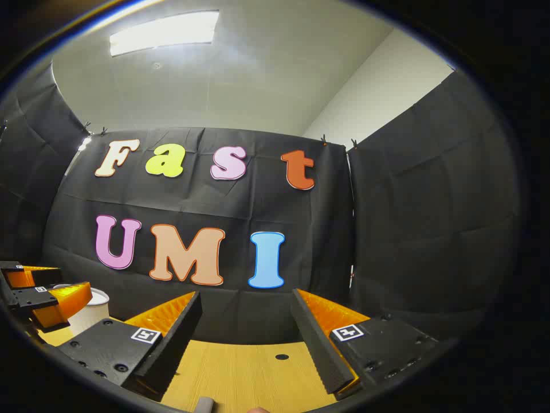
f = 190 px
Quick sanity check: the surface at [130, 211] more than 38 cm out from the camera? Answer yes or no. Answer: Yes
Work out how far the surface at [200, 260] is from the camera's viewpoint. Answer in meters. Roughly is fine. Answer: Approx. 0.83 m
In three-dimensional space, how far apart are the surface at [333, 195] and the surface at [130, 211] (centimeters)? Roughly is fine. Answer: Approx. 127 cm
